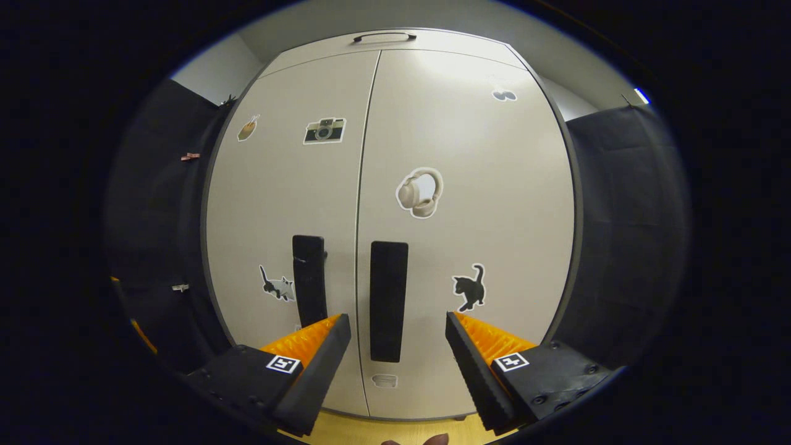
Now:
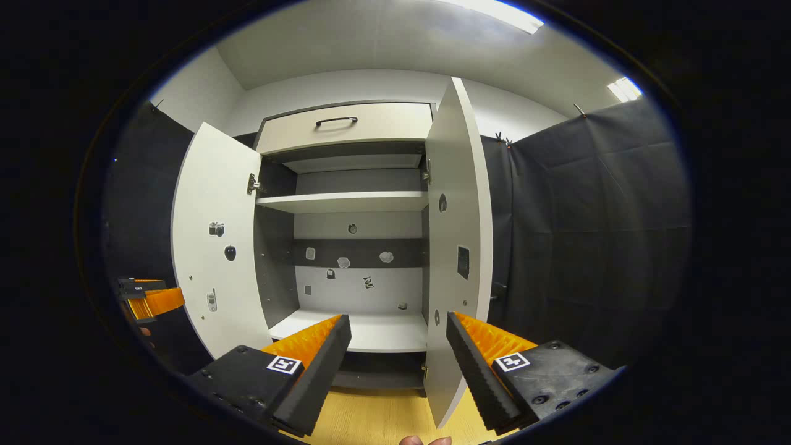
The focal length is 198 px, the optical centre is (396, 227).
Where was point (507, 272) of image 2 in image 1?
hidden
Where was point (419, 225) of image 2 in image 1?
hidden
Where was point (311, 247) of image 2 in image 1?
hidden
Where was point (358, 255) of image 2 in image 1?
hidden
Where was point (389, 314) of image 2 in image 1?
hidden
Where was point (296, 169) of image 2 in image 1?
hidden
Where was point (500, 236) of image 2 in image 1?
hidden
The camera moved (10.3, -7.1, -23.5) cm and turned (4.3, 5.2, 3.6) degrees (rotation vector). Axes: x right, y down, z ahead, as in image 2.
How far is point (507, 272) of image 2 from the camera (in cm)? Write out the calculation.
Match in image 1: hidden, so can't triangulate
Estimated depth ≈ 103.4 cm
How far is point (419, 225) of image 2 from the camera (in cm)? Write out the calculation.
Match in image 1: hidden, so can't triangulate
Estimated depth ≈ 76.0 cm
